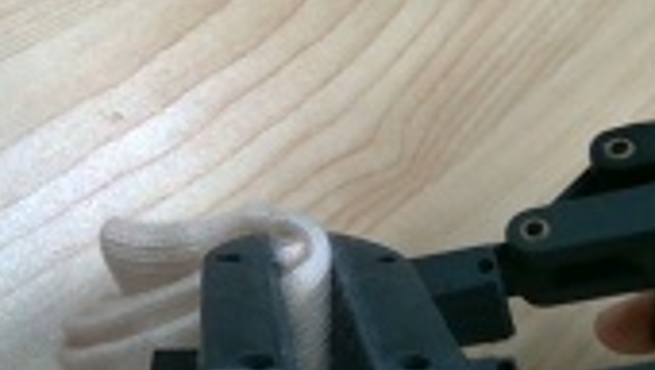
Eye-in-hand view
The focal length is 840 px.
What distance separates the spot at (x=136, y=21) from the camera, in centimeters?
20.8 cm or so.

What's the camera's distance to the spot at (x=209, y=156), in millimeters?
Estimated at 195 mm.

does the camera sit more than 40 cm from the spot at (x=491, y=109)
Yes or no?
No

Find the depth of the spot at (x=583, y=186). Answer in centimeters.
Around 16.5 cm.

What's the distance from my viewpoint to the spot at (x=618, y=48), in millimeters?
Approximately 291 mm.

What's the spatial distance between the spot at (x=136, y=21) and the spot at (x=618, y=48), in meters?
Best guess: 0.163 m.

